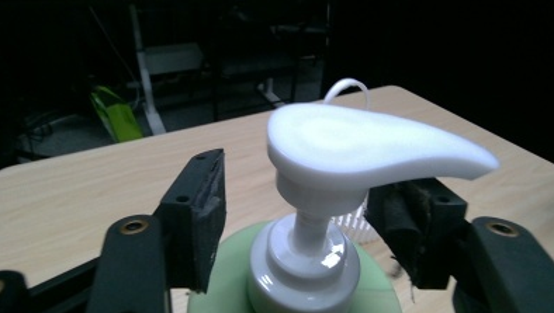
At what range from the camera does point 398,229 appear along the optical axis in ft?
0.259

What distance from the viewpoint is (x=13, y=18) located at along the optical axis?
1.305m

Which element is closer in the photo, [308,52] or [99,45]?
[99,45]

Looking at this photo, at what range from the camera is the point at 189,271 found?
0.243 ft

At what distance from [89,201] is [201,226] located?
386mm

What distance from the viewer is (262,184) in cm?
43.4

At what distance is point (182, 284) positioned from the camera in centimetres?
7.6

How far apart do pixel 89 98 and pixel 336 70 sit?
1197mm

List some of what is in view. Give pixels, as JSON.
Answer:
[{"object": "hoop handle", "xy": [343, 83]}]

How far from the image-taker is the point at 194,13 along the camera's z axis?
184.4 centimetres

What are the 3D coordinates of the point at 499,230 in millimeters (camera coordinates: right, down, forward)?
(48, 16, 66)

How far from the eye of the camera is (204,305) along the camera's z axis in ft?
0.363

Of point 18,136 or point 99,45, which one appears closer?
point 18,136

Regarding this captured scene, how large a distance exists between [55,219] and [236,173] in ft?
0.759

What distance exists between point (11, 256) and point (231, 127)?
1.140 ft

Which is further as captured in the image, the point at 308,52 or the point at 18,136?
the point at 308,52

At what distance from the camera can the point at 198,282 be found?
0.075 meters

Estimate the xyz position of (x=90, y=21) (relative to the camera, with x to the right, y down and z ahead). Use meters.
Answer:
(-1.020, -0.739, 1.646)
